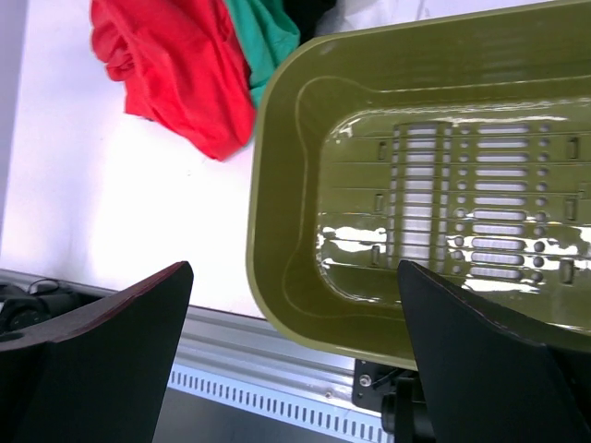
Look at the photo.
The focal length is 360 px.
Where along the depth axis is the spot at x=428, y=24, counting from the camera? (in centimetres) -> Close to 28.7 cm.
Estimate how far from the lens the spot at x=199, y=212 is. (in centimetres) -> About 55.8 cm from the camera.
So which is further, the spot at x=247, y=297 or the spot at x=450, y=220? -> That's the spot at x=247, y=297.
